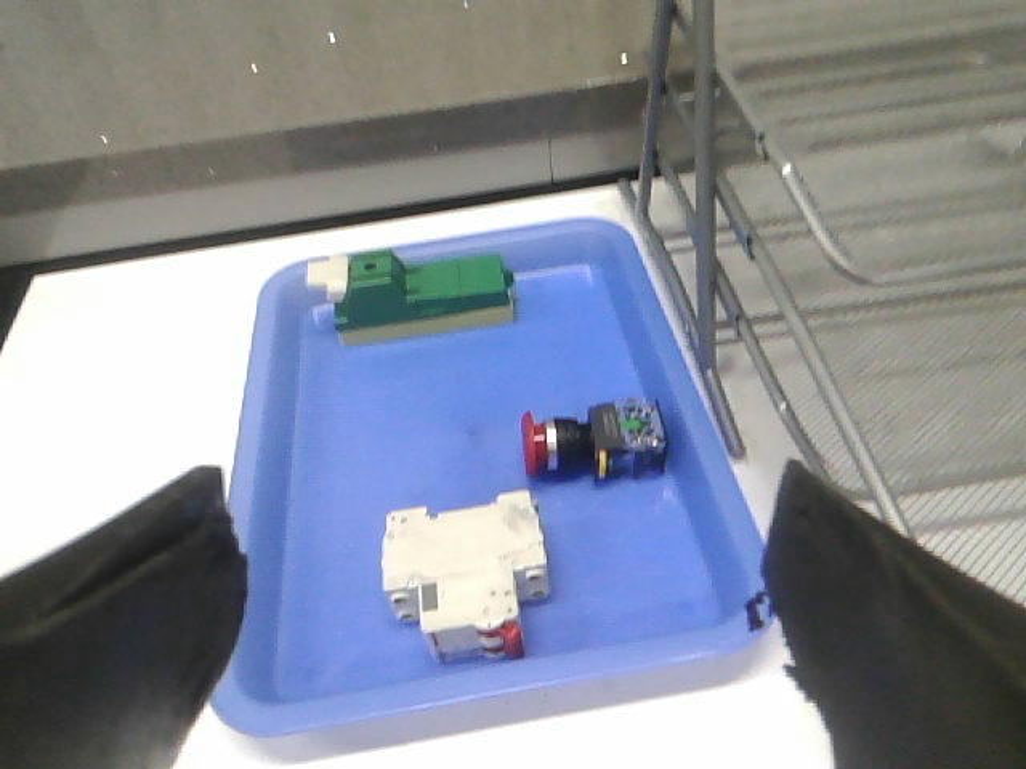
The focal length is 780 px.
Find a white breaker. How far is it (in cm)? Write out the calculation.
Position in the image: (460, 569)
Endpoints: (386, 595), (546, 569)
Size in pixels = sqrt((546 - 386)**2 + (595 - 569)**2) = 162 px
Physical size ~ 7.4 cm
Depth = focal length * physical size / size in pixels = 780 * 7.4 / 162 = 35.6 cm
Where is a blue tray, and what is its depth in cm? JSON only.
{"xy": [355, 433], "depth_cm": 47.1}
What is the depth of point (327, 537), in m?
0.421
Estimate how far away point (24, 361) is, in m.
0.545
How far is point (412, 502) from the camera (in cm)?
43.2
